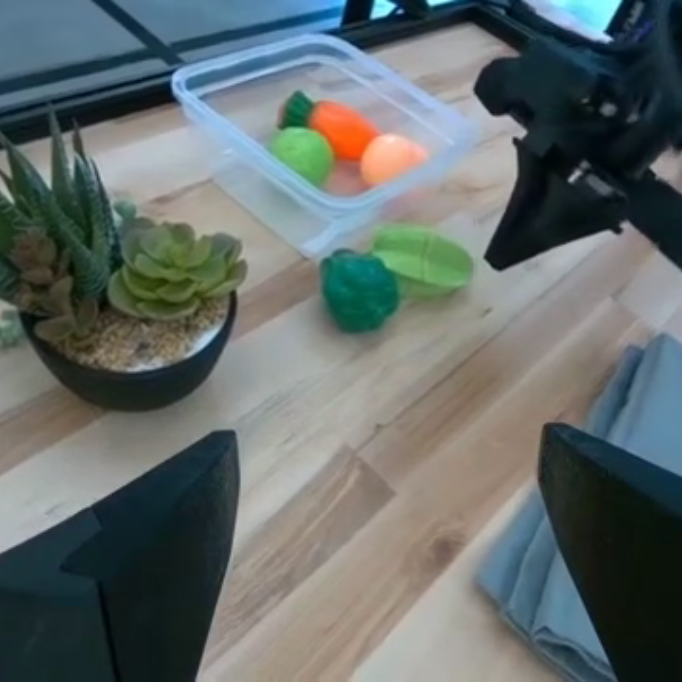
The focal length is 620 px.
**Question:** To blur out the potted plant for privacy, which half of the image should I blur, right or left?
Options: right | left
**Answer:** left

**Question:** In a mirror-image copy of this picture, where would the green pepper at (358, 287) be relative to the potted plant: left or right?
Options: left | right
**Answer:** left

